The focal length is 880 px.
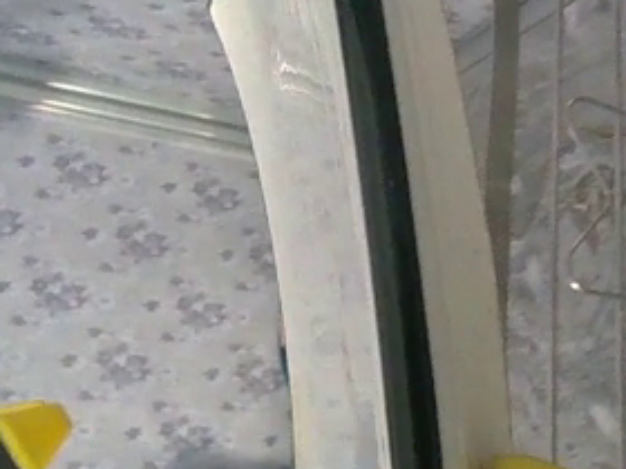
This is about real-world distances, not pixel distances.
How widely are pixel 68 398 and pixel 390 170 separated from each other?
2.631 ft

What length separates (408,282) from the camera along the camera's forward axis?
0.064m

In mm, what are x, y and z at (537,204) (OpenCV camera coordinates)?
(137, -18, 521)

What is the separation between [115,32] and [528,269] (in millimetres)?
408

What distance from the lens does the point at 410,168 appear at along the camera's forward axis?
2.54 inches

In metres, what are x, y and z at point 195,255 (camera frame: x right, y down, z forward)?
(-0.111, 0.019, 0.883)

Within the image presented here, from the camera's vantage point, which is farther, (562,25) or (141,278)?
(141,278)

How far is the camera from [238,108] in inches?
34.62

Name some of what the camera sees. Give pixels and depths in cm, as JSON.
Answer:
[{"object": "plate", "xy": [287, 135], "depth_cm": 22.4}]

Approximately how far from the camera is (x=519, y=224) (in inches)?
21.09

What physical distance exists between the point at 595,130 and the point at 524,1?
0.145 m

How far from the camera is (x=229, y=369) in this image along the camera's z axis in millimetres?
876

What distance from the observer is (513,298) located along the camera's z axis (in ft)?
1.733

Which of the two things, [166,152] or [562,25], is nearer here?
[562,25]

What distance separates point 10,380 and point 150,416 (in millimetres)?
125

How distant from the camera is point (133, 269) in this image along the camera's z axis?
2.822 ft

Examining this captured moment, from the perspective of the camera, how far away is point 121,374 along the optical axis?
0.840 m
